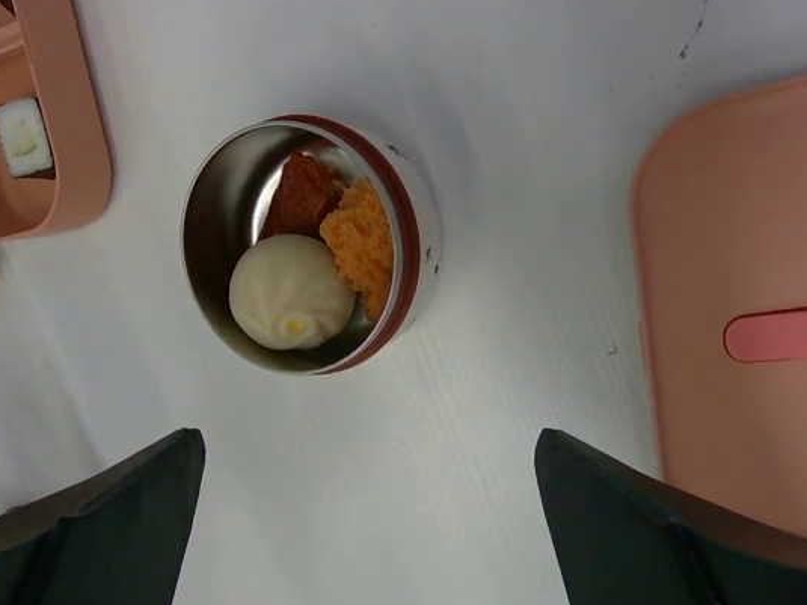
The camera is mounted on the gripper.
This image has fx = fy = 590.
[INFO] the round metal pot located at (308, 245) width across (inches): 5
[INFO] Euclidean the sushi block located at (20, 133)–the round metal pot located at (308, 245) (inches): 8
